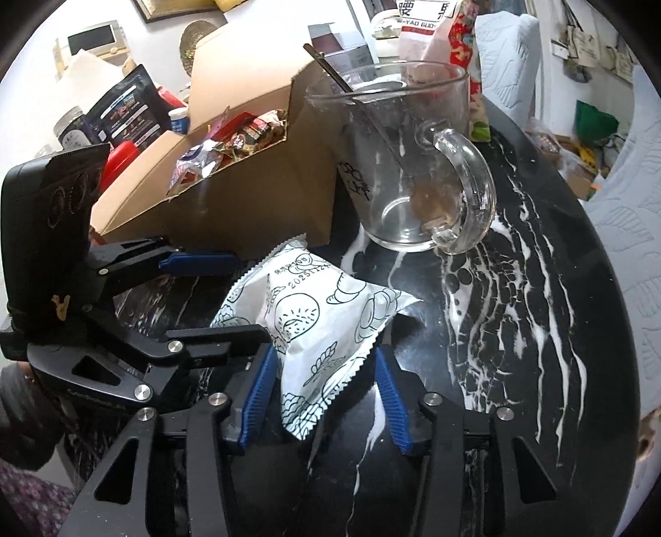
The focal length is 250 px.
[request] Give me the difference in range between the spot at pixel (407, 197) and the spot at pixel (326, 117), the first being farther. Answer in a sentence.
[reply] With the spot at pixel (326, 117) set to zero depth, the spot at pixel (407, 197) sits at 2.1 centimeters.
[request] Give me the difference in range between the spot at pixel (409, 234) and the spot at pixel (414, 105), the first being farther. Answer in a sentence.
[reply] With the spot at pixel (414, 105) set to zero depth, the spot at pixel (409, 234) sits at 6.9 centimeters.
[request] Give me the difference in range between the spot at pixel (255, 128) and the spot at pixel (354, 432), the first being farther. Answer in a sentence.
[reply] With the spot at pixel (354, 432) set to zero depth, the spot at pixel (255, 128) sits at 9.7 centimeters.
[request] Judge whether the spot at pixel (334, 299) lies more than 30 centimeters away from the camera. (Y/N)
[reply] N
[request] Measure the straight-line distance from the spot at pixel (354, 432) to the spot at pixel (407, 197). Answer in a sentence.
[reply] The distance of the spot at pixel (354, 432) from the spot at pixel (407, 197) is about 12.2 centimeters.
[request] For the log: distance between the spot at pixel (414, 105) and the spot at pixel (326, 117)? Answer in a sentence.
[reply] From the spot at pixel (414, 105) to the spot at pixel (326, 117) it is 4.1 centimeters.
